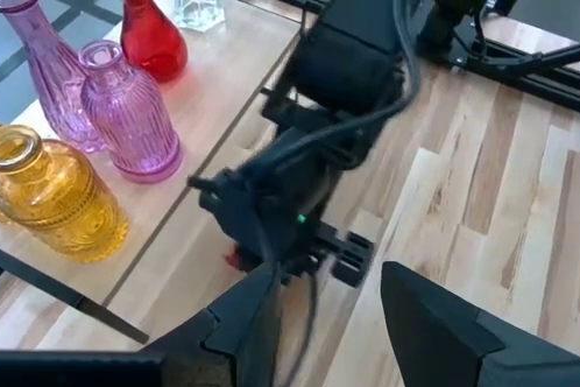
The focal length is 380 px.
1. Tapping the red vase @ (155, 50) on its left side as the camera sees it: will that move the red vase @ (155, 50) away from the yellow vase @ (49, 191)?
yes
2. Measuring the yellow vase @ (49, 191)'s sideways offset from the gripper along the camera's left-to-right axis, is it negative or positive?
negative
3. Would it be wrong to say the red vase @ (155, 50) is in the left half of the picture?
no
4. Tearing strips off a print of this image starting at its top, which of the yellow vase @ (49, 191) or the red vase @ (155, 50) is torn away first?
the red vase
